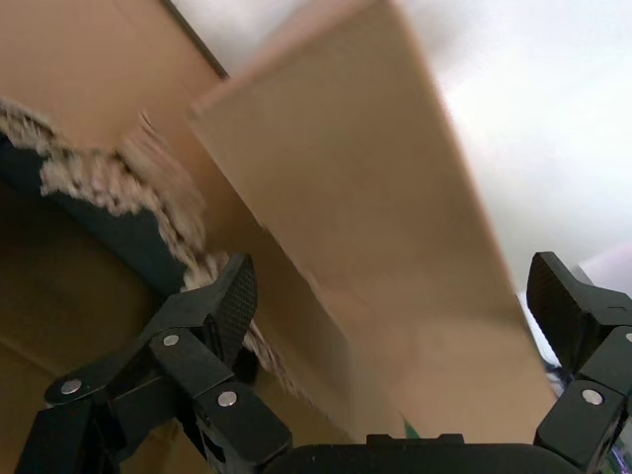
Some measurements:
- What is the Euclidean distance between the spot at (129, 175) and the spot at (29, 61)? Give it in mm. Reply in plain English.
- They're about 44mm apart.
- Identify whichever of the spot at (565, 73) and the spot at (29, 61) lies farther from the camera. Reply in plain English.
- I think the spot at (565, 73).
- In the actual world, the spot at (548, 114) is how far from the spot at (77, 130)? Give it in mm. Reply in plain English.
- Close to 315mm.
- Say which is more distant from the camera: the spot at (42, 355) or the spot at (129, 175). Reply in plain English.
- Looks like the spot at (42, 355).
- camera to the spot at (218, 304) distance pls
Give it in mm. Reply in plain English.
- 126mm or so.
- How far back is the spot at (548, 114) relative to the spot at (77, 130), as seen by the camera? Give it in mm. Reply in plain English.
- About 167mm.
